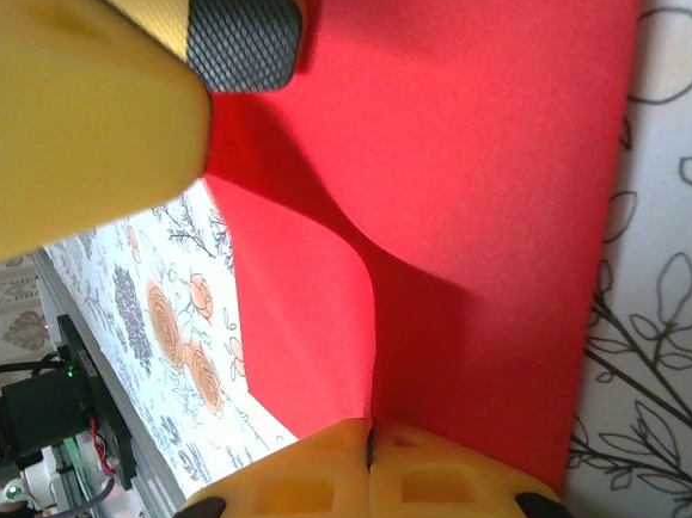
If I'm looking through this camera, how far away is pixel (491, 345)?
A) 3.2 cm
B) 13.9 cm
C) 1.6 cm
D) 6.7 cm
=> D)
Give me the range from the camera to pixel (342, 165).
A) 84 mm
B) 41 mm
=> A)
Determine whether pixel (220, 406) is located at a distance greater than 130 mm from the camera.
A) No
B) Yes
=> B)
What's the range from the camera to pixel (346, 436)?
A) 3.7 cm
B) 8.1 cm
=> B)
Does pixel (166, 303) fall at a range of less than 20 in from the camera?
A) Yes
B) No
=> A)
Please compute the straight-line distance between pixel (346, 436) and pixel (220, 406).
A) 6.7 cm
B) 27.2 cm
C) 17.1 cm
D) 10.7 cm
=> D)
